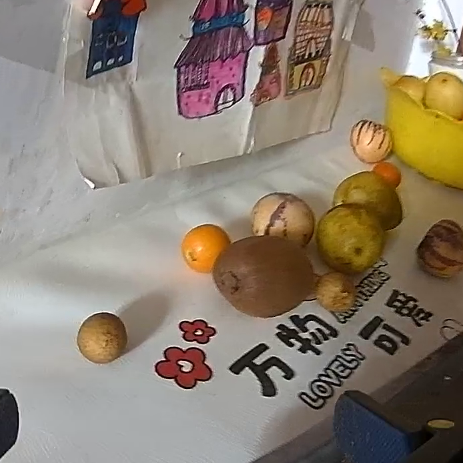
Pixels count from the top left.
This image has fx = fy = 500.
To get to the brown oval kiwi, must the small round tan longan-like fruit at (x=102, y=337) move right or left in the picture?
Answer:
Right.
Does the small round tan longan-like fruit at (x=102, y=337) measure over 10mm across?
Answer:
Yes.
